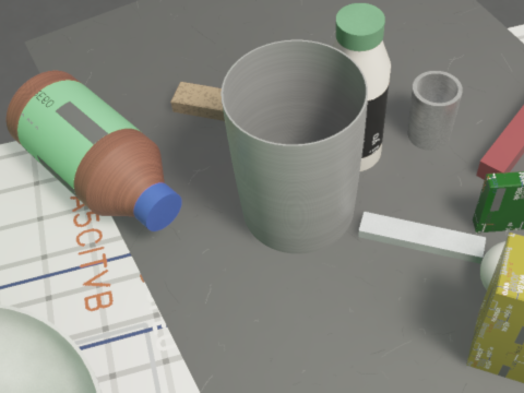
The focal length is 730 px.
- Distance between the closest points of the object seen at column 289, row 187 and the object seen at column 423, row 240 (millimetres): 7
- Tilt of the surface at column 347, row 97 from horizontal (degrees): 89
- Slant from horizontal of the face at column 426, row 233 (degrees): 0
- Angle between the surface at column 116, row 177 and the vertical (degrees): 48
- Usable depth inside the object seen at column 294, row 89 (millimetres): 113
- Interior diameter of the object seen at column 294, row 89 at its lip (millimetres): 83
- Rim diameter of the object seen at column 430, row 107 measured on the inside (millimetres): 29
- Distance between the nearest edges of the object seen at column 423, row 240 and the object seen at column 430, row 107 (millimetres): 72
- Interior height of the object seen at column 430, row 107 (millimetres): 44
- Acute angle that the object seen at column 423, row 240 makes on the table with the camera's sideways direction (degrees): 17
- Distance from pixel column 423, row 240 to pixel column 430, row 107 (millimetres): 94
